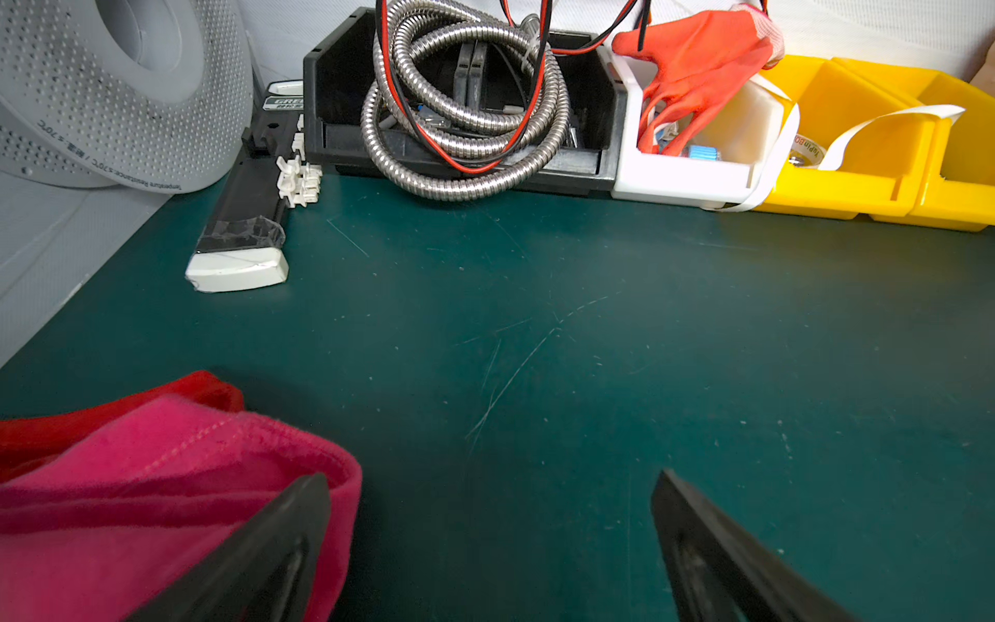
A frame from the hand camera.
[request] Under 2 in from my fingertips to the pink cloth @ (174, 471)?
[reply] No
